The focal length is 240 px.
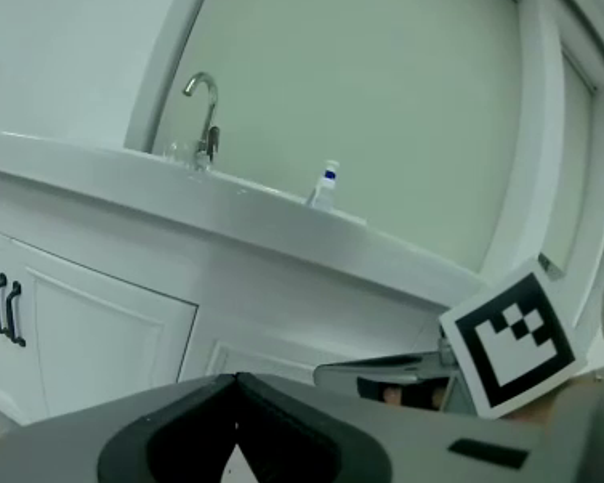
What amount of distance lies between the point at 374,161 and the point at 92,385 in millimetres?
1026

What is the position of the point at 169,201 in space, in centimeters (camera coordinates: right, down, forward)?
(-11.3, -3.7, 18.7)

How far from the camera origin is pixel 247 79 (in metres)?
0.756

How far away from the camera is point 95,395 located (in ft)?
0.801

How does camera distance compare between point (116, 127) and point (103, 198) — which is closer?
point (103, 198)

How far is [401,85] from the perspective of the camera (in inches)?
34.45

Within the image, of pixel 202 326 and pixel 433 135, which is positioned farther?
pixel 433 135

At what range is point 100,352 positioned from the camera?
0.234 metres

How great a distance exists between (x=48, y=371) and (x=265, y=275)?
0.406m

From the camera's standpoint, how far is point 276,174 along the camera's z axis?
0.836 meters

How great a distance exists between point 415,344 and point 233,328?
0.245 meters

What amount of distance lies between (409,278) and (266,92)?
0.797 m

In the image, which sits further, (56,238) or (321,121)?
(321,121)

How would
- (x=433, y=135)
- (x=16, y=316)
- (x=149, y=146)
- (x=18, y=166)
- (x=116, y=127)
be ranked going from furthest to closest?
(x=433, y=135)
(x=149, y=146)
(x=116, y=127)
(x=16, y=316)
(x=18, y=166)

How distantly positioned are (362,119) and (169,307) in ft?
2.947

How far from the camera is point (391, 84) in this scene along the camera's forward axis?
86.6 cm

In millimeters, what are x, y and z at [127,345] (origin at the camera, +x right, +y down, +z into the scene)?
(-222, 137, 241)

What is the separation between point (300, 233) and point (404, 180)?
0.862 m

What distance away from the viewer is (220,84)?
738mm

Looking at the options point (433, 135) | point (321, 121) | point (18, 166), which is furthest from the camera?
point (433, 135)

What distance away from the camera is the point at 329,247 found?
225 mm

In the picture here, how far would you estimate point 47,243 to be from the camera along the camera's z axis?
0.630ft

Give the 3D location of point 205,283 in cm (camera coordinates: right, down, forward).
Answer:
(-10.3, 4.5, 24.5)
